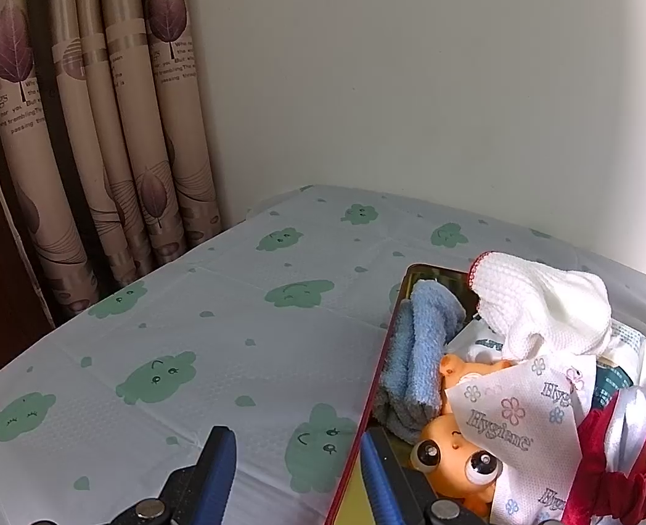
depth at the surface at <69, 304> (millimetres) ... 573
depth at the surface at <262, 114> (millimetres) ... 654
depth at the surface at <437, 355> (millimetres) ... 205
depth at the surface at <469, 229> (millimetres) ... 485
